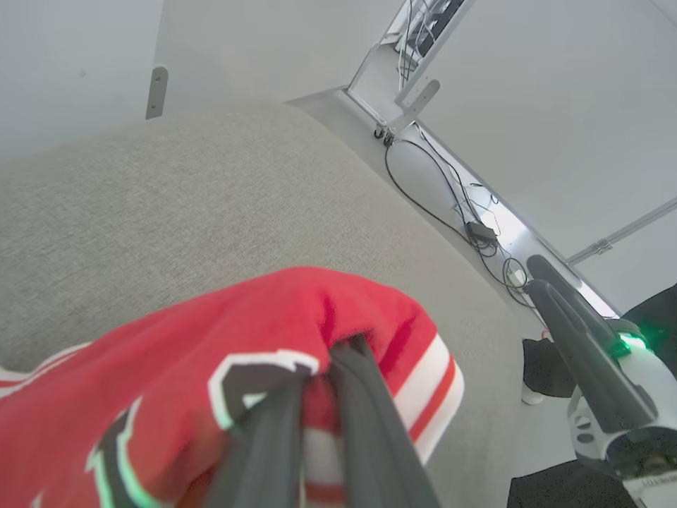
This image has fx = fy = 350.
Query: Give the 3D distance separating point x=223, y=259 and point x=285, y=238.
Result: 0.072 m.
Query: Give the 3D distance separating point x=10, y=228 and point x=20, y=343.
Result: 0.086 m.
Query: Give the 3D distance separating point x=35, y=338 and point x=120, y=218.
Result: 0.107 m.
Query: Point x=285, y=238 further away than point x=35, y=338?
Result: Yes.
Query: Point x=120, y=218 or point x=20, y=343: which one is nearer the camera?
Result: Point x=20, y=343.
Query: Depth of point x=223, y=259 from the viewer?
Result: 0.287 m.
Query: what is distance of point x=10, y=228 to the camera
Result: 0.217 m.
